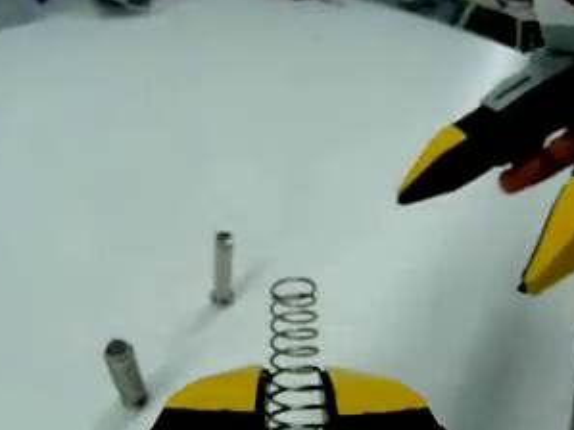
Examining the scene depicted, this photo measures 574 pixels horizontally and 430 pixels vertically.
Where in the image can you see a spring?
(292, 327)

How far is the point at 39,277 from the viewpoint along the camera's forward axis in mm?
258

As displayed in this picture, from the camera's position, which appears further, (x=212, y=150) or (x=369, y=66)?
(x=369, y=66)

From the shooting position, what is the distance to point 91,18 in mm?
833

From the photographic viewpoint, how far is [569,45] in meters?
0.163

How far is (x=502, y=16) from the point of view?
4.322 meters

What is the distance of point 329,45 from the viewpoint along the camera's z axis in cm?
83.6

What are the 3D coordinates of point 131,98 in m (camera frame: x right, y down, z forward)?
(-0.206, -0.150, 0.495)

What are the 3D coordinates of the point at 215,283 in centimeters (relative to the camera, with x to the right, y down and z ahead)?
(-4.6, 4.5, 26.1)

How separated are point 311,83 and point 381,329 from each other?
0.450 meters

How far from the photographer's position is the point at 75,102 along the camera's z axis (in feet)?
1.541

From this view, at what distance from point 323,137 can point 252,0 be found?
916mm

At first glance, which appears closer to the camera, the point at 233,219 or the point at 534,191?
the point at 233,219

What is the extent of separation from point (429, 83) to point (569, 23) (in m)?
0.611

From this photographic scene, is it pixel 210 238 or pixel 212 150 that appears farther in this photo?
pixel 212 150

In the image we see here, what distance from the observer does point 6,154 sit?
0.362 meters

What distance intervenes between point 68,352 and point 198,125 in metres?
0.313

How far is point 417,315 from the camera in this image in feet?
0.940
